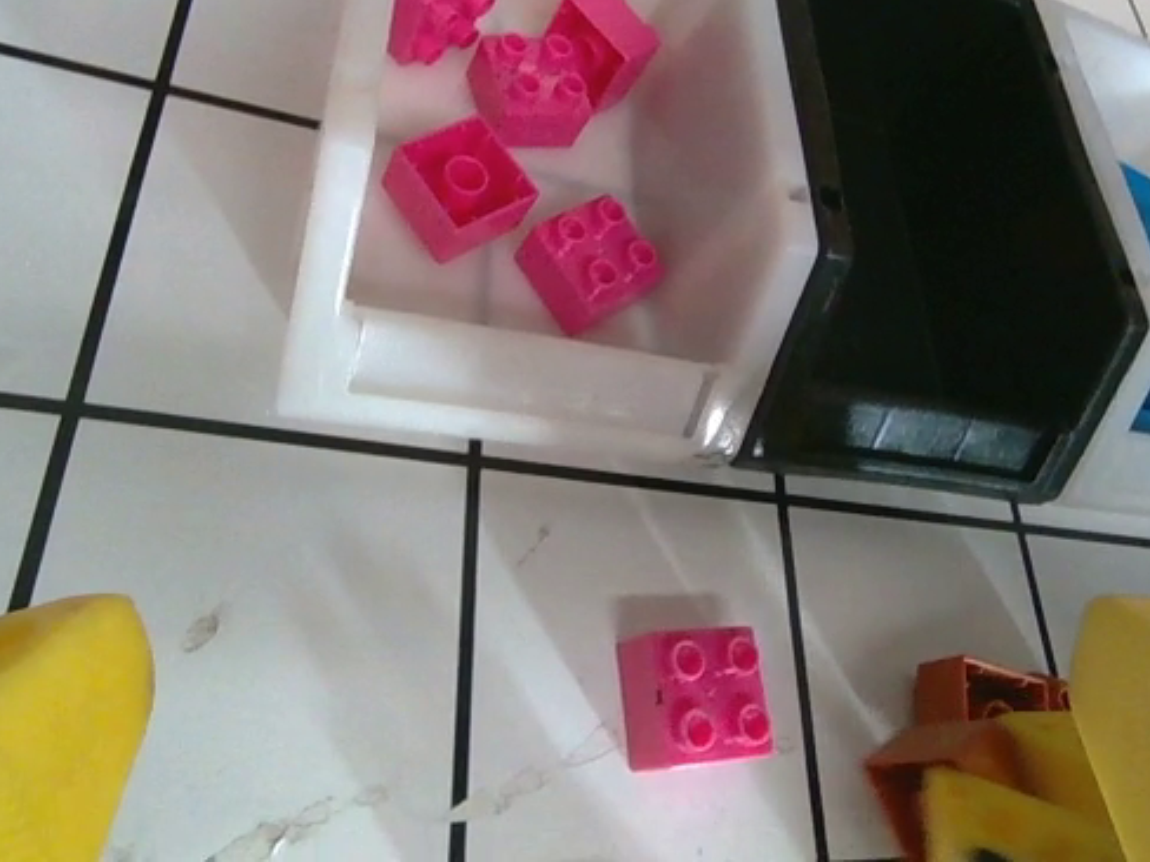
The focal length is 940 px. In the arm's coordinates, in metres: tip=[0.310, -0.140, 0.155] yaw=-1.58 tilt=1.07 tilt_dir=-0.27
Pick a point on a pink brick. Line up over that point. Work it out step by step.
Pink brick: at (585, 260)
Going straight down, the gripper lands at: (322, 762)
Offset right in the picture ~ 0.052 m
Offset up in the picture ~ 0.134 m
Picture right, in the arm's axes = (cos(yaw), sin(yaw)) = (cos(-1.58), sin(-1.58)) = (-0.009, -1.000)
Picture up, in the arm's axes = (-sin(yaw), cos(yaw)) = (1.000, -0.009)
Move = offset right * picture right + offset up * picture up = 0.052 * (-0.009, -1.000) + 0.134 * (1.000, -0.009) = (0.134, -0.053) m
Goal = tip + move = (0.310, -0.140) + (0.134, -0.053) = (0.444, -0.193) m
Distance to move = sqrt(0.134**2 + (-0.053)**2) = 0.144 m
Already lined up (within 0.02 m)? 0.144 >= 0.02, so no
